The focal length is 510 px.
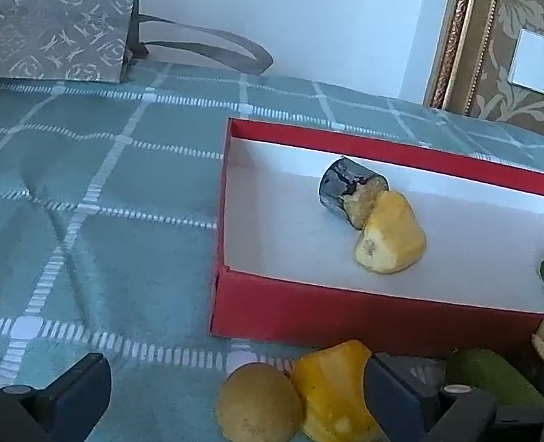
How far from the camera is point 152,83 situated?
1.668 ft

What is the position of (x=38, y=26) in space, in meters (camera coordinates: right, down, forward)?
(-0.223, -0.191, 0.437)

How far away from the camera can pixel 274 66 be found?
0.791 m

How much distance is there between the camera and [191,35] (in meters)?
0.576

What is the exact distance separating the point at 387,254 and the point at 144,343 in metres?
0.134

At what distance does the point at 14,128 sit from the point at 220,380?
0.283 m

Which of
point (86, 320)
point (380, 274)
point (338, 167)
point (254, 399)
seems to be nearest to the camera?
point (254, 399)

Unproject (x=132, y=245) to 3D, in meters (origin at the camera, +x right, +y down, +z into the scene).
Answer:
(-0.072, 0.012, 0.259)

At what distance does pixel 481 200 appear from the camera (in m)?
0.390

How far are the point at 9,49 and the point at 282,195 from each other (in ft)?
1.027

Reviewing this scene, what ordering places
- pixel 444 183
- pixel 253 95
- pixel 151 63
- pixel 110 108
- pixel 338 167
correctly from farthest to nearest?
pixel 151 63
pixel 253 95
pixel 110 108
pixel 444 183
pixel 338 167

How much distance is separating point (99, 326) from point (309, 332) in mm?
87

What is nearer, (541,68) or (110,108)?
(110,108)

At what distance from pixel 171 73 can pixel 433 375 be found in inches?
17.93

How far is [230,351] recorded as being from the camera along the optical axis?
0.680 feet

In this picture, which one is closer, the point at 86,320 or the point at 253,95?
the point at 86,320

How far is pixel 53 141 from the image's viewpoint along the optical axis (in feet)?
1.150

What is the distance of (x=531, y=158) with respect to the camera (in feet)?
1.869

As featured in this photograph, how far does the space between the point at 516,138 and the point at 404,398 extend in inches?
24.82

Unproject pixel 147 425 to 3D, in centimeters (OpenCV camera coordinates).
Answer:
(-4.3, 7.1, 16.6)

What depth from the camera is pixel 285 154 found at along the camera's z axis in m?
0.366

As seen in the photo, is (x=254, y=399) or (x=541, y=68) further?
(x=541, y=68)

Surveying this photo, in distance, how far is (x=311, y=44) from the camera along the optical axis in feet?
2.562
